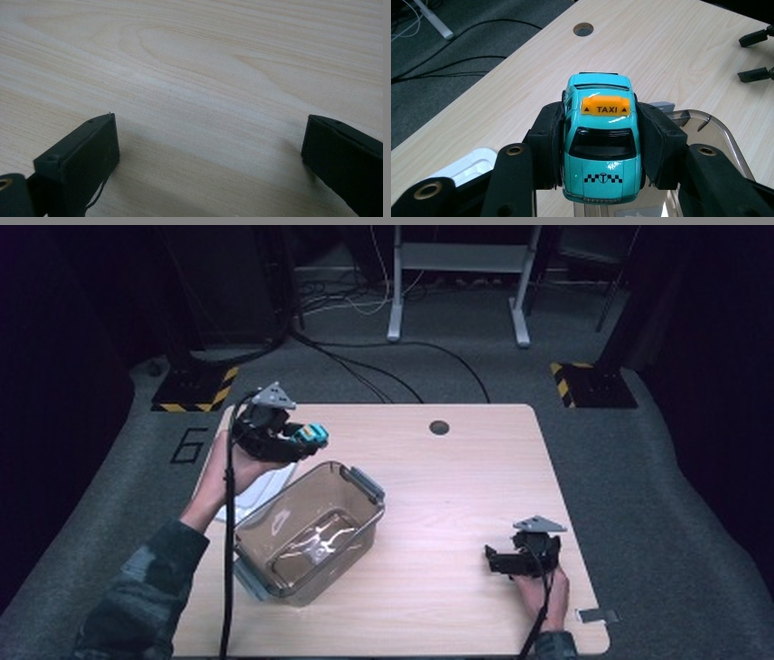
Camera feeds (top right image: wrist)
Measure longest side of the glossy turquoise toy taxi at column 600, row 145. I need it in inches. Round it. around 3 in
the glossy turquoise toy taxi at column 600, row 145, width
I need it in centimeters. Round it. around 3 cm
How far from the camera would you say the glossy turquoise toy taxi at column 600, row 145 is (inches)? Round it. around 3 in
